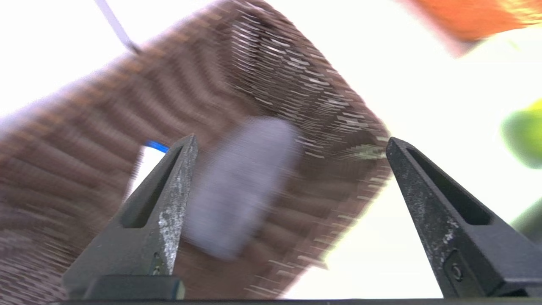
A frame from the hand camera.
Is pixel (190, 144) further away from the camera than pixel (147, 35)?
=> Nope.
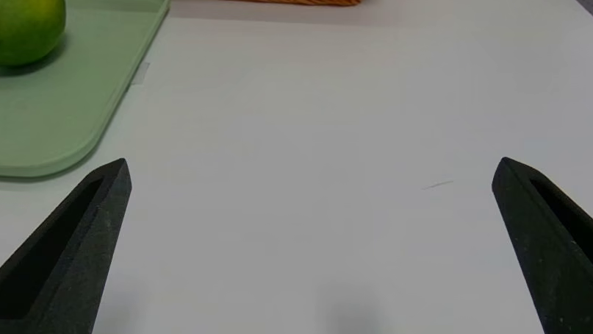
Is pixel (42, 48) further away from the camera than pixel (284, 11)?
=> Nope.
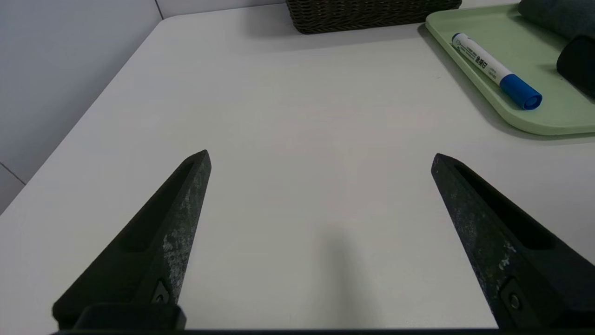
Is pixel (444, 306) further away from the camera than the blue cap located at (520, 92)?
=> Nope.
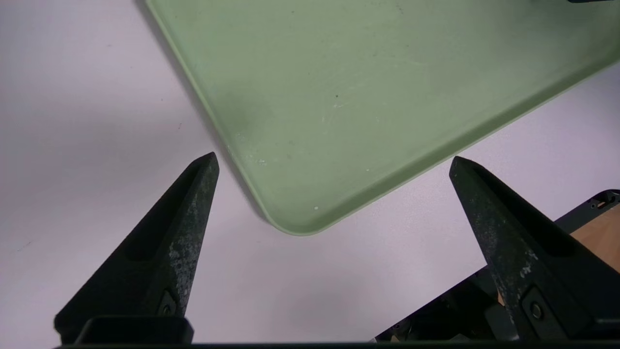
Is the tray located at (368, 87) further away from the camera than the white table located at (87, 106)?
=> Yep.
